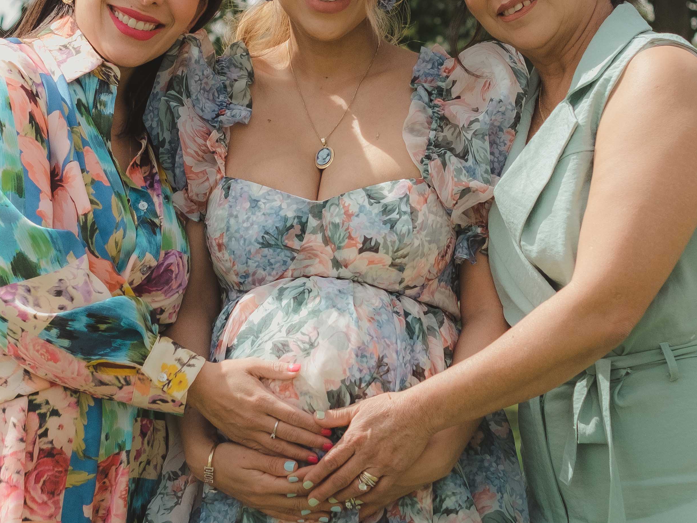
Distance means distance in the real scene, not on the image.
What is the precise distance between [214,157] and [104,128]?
0.77 feet

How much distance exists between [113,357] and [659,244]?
94cm

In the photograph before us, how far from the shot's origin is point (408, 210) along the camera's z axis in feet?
7.76

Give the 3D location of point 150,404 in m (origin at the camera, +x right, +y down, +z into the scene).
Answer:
(-0.35, 0.25, 2.27)

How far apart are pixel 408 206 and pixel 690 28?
6792mm

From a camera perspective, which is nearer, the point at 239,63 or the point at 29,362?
the point at 29,362

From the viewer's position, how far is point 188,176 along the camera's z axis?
2529mm

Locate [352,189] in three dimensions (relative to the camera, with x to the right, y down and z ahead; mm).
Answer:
(8, -137, 2412)

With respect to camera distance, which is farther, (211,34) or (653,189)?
(211,34)

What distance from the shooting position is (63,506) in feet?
7.58

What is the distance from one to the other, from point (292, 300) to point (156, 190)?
0.40 m

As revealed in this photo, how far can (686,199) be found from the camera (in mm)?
2147

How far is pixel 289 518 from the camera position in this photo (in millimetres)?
2276

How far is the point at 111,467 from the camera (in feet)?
7.82

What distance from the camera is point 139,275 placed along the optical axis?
2378 mm

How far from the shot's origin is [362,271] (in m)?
2.36

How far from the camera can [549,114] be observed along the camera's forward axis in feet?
7.86

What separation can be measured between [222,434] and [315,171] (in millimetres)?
532

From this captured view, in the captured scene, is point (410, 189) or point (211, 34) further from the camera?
point (211, 34)

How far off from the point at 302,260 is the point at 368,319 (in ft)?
0.60

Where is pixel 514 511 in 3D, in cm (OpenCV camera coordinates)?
(30, 46, 241)
